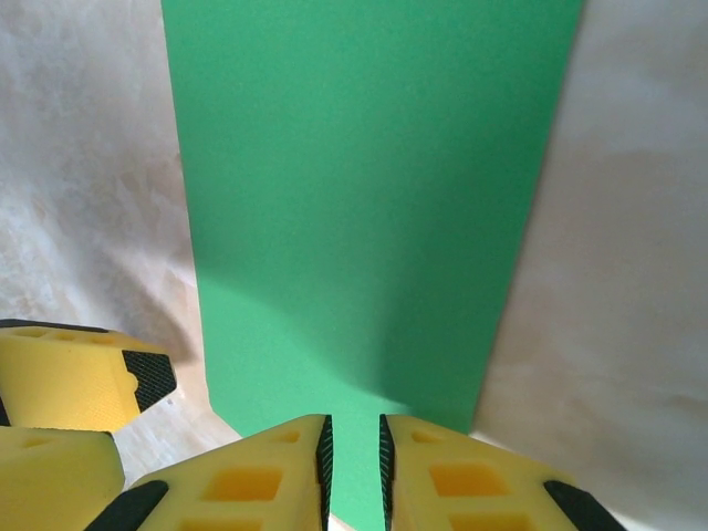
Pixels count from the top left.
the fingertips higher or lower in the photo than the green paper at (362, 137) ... Lower.
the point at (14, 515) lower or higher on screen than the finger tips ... Lower.
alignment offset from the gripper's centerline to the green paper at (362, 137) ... Right: 0.1 centimeters, up: 5.9 centimeters.
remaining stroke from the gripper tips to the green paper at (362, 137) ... 1.9 centimeters.
